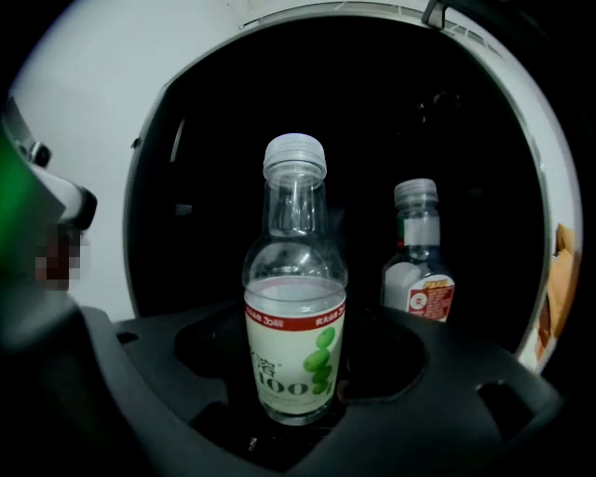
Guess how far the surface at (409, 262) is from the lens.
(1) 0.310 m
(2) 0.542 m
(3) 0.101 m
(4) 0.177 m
(3) 0.101 m
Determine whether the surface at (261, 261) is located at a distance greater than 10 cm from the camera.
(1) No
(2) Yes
(1) No
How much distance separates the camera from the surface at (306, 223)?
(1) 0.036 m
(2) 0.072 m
(2) 0.072 m
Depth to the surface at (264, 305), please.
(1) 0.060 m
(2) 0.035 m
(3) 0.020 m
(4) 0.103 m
(1) 0.060 m
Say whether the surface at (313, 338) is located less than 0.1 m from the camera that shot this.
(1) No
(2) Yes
(2) Yes
